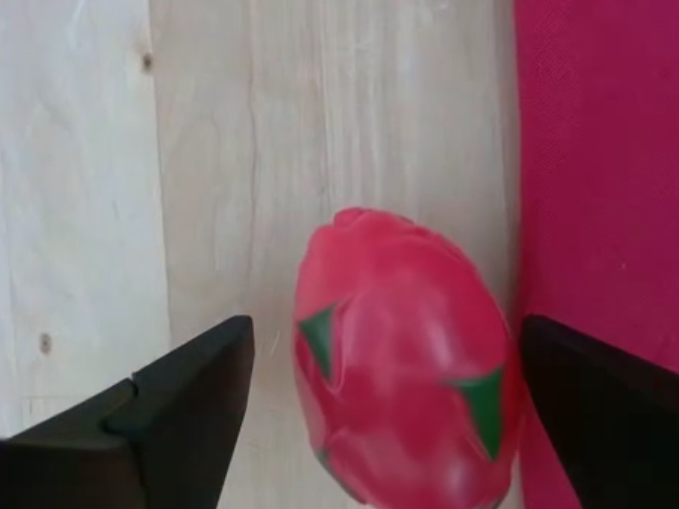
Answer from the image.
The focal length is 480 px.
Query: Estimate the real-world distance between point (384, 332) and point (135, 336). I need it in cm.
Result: 8.0 centimetres.
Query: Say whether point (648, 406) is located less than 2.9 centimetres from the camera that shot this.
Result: No.
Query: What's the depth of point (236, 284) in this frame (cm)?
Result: 13.2 centimetres.
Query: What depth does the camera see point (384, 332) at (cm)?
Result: 8.8 centimetres.
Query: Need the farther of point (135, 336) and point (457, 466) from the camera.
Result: Point (135, 336).
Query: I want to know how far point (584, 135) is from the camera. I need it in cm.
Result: 11.8 centimetres.
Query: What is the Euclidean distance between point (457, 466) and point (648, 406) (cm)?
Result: 3.4 centimetres.
